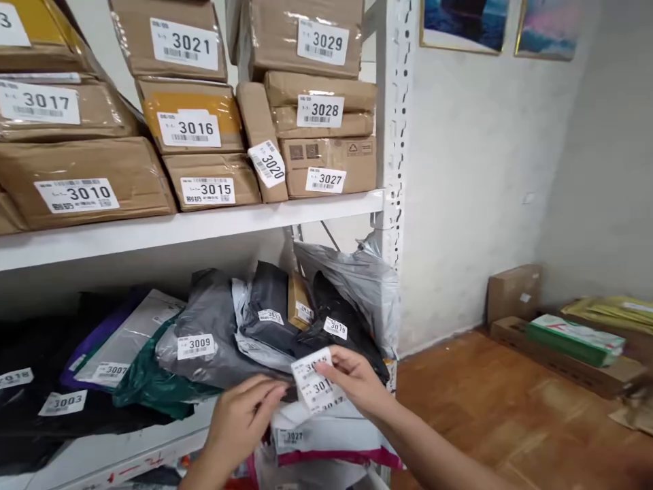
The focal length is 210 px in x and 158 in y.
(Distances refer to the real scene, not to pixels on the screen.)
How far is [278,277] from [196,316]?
11.62 inches

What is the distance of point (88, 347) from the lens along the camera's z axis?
37.1 cm

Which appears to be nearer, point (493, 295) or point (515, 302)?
point (493, 295)

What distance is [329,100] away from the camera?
0.258 m

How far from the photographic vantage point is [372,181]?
13.53 inches

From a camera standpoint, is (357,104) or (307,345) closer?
(357,104)

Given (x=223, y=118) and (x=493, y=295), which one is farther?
(x=493, y=295)

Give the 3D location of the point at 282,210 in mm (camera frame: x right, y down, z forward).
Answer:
(-65, -68, 305)

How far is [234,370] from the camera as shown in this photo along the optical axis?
0.351m

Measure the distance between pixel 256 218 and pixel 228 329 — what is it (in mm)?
313

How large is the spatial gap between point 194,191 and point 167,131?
0.082 metres

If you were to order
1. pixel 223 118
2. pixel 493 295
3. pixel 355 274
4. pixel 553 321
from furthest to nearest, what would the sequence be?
pixel 493 295 → pixel 553 321 → pixel 355 274 → pixel 223 118

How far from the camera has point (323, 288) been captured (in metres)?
0.621

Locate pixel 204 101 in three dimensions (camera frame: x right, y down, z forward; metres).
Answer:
(-0.132, -0.207, 0.209)

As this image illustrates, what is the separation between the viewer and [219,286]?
20.87 inches

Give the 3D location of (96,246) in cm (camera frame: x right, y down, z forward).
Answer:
(-26.8, 0.3, 20.5)

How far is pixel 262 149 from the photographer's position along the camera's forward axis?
0.768 ft

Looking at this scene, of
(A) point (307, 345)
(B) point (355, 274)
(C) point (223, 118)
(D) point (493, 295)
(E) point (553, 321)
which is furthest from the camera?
(D) point (493, 295)

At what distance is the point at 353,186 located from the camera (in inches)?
13.06

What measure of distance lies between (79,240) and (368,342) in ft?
2.116

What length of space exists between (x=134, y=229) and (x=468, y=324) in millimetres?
2695

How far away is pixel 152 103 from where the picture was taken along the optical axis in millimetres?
186

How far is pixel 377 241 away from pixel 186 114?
386 millimetres
